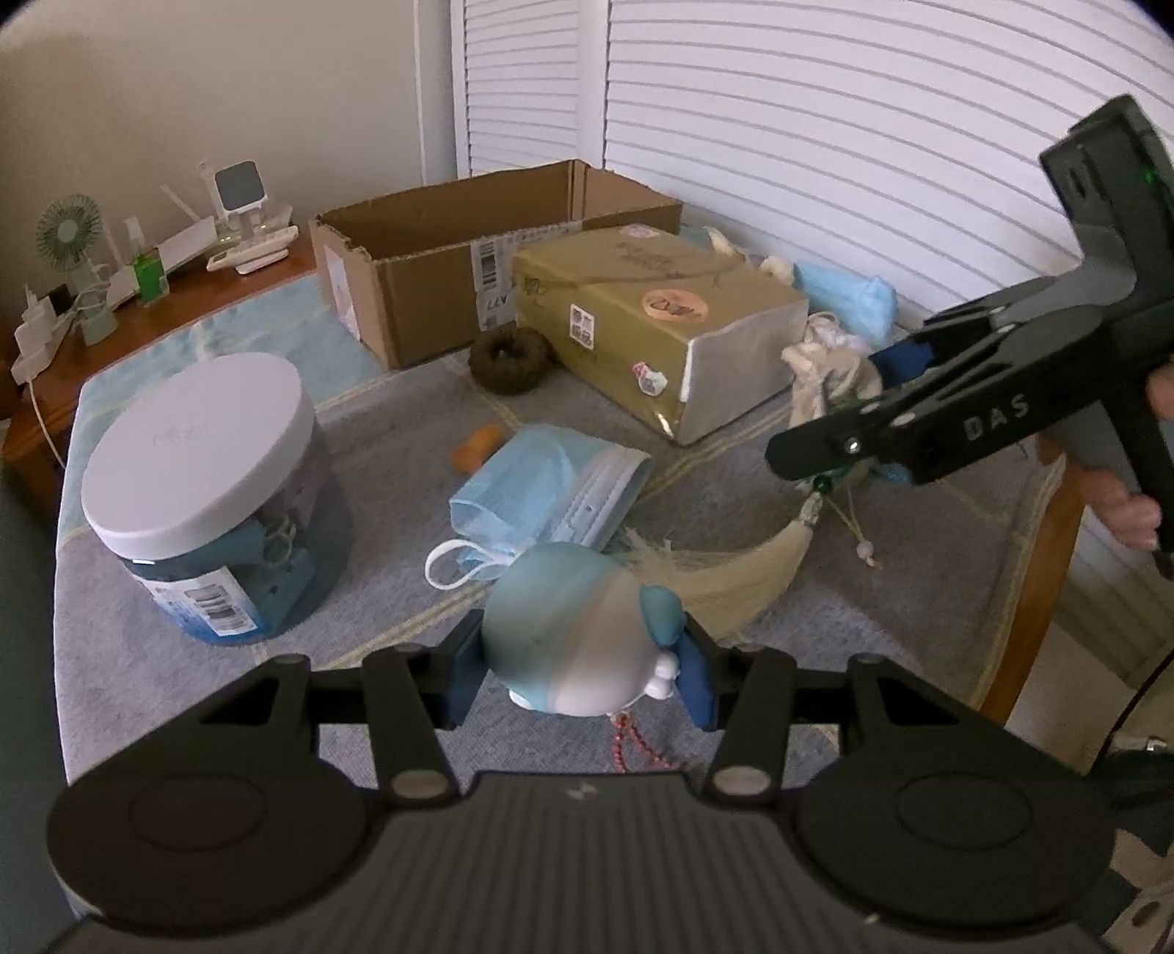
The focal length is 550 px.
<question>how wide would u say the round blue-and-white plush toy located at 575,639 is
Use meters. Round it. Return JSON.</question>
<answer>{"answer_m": 0.05}</answer>
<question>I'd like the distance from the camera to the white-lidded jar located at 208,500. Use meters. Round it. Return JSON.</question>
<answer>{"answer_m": 0.13}</answer>
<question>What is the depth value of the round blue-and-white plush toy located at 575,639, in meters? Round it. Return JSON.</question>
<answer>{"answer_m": 0.12}</answer>
